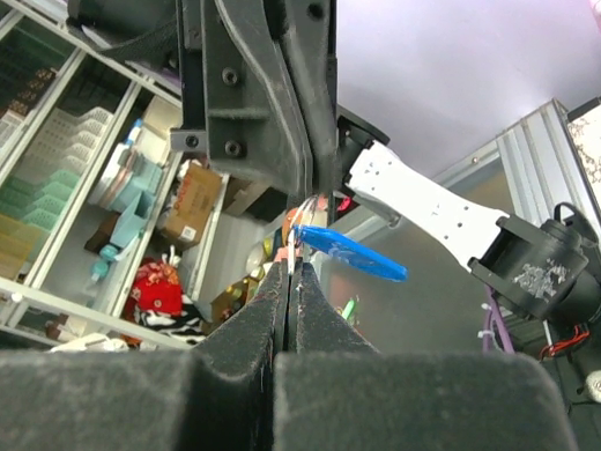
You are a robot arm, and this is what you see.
<question>What's the distance from my viewpoint to the spot at pixel 197,182 in feet?</question>
<answer>7.9</answer>
<question>What's the distance from my viewpoint to the spot at pixel 324,133 in feet?</question>
<answer>0.5</answer>
<question>What's the distance from my viewpoint to the spot at pixel 175,252 in feet?</question>
<answer>7.2</answer>
<question>What's the distance from my viewpoint to the spot at pixel 73,238 in feet?</question>
<answer>7.3</answer>
